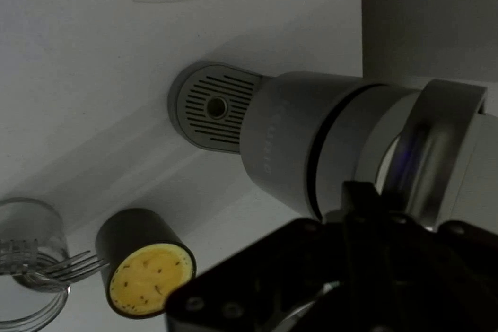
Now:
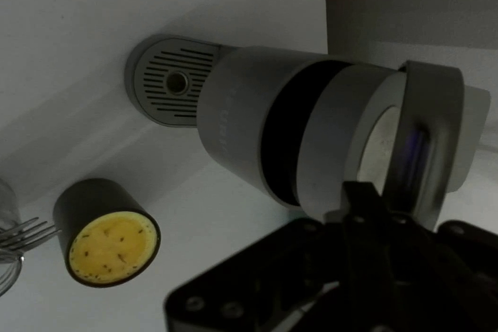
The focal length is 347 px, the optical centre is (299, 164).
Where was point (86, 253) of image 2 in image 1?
[125, 283]
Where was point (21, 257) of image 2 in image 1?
[68, 288]
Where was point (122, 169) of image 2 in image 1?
[162, 199]
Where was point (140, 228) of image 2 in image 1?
[177, 260]
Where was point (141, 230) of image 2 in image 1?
[178, 262]
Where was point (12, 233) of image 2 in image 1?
[63, 266]
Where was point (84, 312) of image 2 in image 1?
out of view
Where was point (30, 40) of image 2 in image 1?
[89, 79]
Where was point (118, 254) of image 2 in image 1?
[155, 285]
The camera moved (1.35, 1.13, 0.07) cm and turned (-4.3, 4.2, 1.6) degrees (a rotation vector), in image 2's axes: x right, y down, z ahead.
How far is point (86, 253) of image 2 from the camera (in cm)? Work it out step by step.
Match in image 1: (125, 283)
Lens distortion: small
With the camera's turn undone = (125, 283) rotated by (4.3, -4.2, -1.6) degrees = (100, 264)
Disparity in x = 100 - 86 = 14 px
Pixels from centre = 100 - 299 = -199 px
Depth = (focal length * move right - pixels from centre * move ahead) / disparity = (347 * 1.35 - (-199) * 0.07) / 14 = (468.45 - (-13.93)) / 14 = 482.38 / 14 = 34.5 cm
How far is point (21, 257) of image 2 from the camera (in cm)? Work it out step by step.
Match in image 1: (68, 288)
Lens distortion: small
With the camera's turn undone = (68, 288) rotated by (4.3, -4.2, -1.6) degrees = (39, 272)
Disparity in x = 39 - 21 = 18 px
Pixels from centre = 39 - 299 = -260 px
Depth = (focal length * move right - pixels from centre * move ahead) / disparity = (347 * 1.35 - (-260) * 0.07) / 18 = (468.45 - (-18.2)) / 18 = 486.65 / 18 = 27.0 cm
